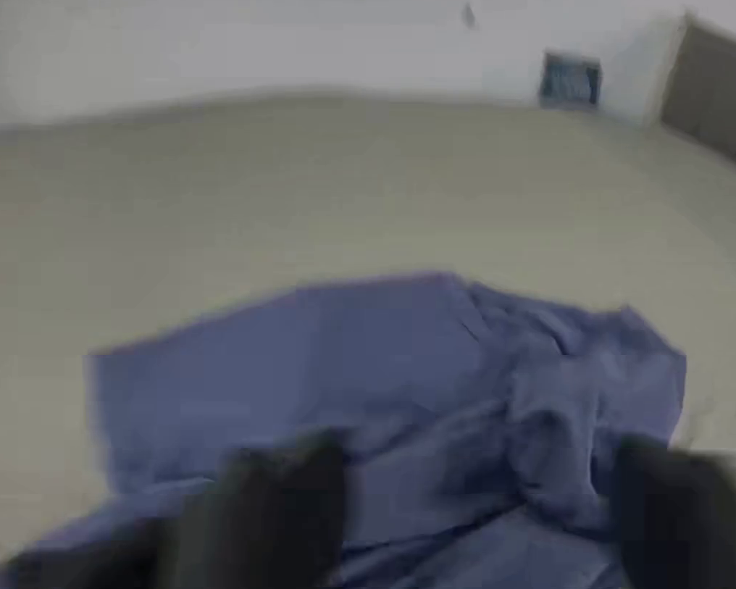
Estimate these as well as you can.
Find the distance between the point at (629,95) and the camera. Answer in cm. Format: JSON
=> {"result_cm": 90.7}
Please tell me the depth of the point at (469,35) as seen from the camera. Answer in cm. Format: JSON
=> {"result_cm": 82.7}
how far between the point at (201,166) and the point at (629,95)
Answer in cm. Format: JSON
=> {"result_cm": 110.1}
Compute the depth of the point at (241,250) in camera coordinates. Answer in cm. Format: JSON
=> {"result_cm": 46.7}
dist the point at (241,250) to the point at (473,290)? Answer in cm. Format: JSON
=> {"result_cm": 26.4}
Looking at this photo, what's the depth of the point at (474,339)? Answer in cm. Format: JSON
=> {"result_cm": 35.2}
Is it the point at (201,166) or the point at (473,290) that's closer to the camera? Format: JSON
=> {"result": "point at (473,290)"}
